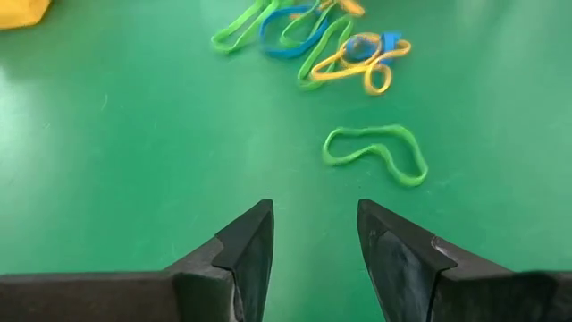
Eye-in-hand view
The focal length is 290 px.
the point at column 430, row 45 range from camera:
9 inches
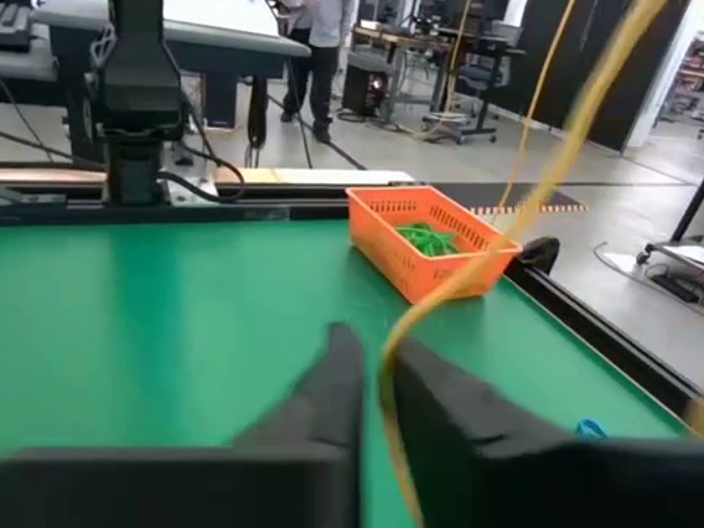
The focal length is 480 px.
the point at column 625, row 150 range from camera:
201 inches
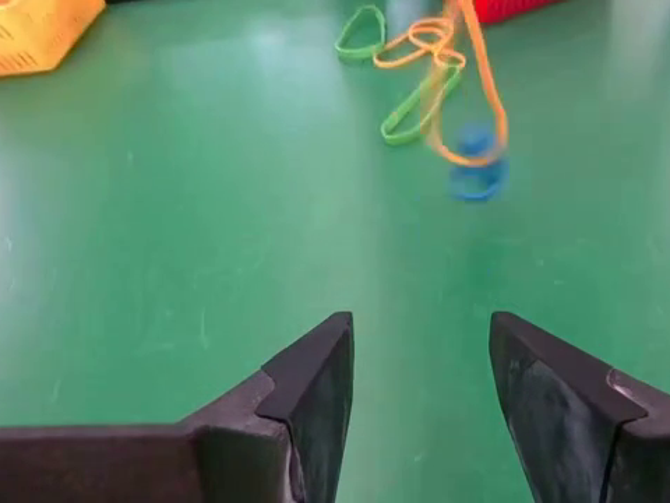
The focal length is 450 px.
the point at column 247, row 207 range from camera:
10 inches
